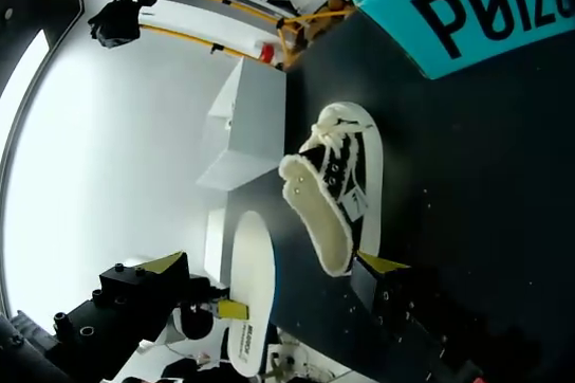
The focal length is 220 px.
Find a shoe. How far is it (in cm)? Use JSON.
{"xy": [342, 190], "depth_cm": 25.1}
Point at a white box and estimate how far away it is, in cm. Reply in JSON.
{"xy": [239, 123], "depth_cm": 49.1}
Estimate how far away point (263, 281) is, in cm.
23.6
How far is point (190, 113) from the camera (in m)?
1.68
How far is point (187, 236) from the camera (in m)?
1.53
